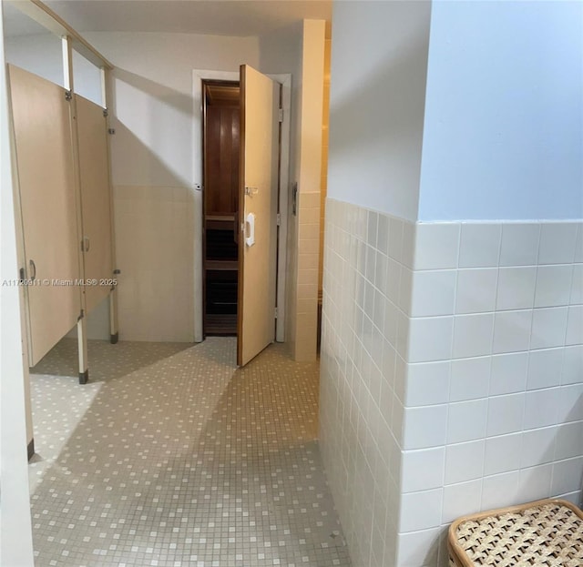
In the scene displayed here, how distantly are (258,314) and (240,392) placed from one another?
696 mm

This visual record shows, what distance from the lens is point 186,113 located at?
3562 millimetres

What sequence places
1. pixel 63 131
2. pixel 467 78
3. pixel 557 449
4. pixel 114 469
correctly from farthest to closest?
pixel 63 131 → pixel 114 469 → pixel 557 449 → pixel 467 78

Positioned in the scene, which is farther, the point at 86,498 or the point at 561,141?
the point at 86,498

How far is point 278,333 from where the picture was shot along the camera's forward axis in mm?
3836

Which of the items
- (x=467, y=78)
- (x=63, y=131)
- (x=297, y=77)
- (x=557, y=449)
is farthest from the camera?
(x=297, y=77)

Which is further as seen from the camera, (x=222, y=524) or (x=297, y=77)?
(x=297, y=77)

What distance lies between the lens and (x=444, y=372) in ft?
3.86

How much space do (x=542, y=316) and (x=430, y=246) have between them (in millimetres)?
364

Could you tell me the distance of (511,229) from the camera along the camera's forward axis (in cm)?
115

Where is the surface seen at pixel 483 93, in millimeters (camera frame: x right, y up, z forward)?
(416, 413, 1094)

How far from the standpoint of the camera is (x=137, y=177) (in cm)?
362

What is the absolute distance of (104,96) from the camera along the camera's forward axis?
339 cm

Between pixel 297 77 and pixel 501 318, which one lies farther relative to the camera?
pixel 297 77

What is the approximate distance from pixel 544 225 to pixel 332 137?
1.04 meters

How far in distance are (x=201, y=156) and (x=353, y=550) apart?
2.82 metres

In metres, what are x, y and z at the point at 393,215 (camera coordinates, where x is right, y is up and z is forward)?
(0.26, 0.17, 1.26)

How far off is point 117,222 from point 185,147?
726 mm

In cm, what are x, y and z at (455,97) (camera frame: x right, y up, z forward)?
(35, 40, 108)

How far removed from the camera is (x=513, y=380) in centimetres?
124

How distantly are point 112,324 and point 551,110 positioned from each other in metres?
3.25

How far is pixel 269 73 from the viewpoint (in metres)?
3.51

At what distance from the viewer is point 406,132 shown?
3.85ft
